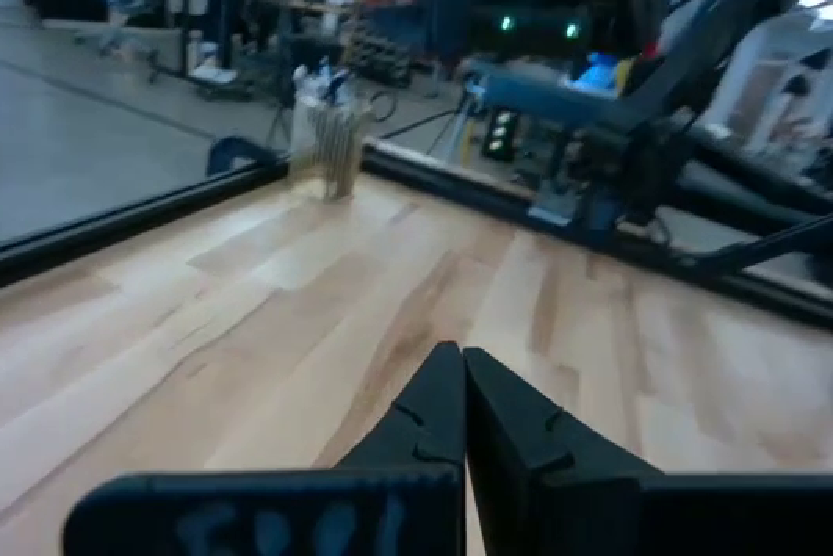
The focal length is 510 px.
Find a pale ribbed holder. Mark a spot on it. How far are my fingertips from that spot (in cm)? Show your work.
Where the fingertips would meet: at (468, 367), depth ≈ 11.0 cm
Pale ribbed holder: at (328, 126), depth ≈ 53.2 cm
Forward = object depth - fingertip depth = 53.2 - 11.0 = 42.2 cm
Right of the fingertips ≈ -10.8 cm
Down from the fingertips ≈ -18.0 cm
Distance = sqrt(forward^2 + right^2 + down^2) = sqrt(42.2^2 + (-10.8)^2 + (-18.0)^2) = 47.1 cm
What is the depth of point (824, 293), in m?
0.632
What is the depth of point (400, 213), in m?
0.579
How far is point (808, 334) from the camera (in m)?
0.564
